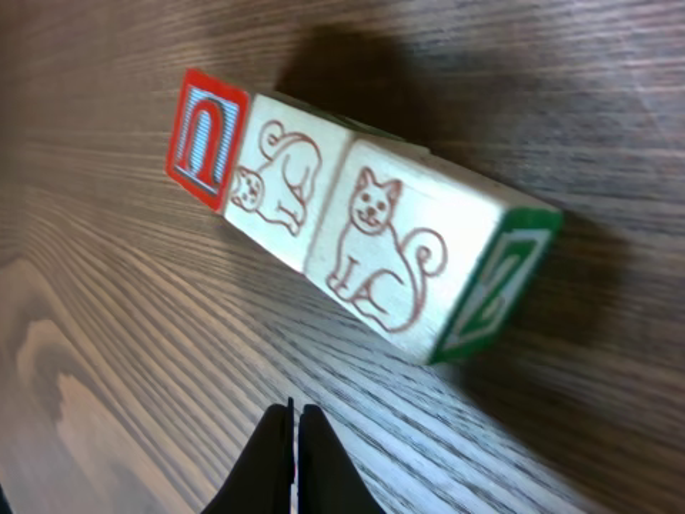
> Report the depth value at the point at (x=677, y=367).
About 0.081 meters.
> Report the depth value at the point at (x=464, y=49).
About 0.101 meters.
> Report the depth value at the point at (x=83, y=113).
About 0.231 meters.
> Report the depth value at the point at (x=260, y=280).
About 0.147 meters.
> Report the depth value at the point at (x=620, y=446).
About 0.087 meters.
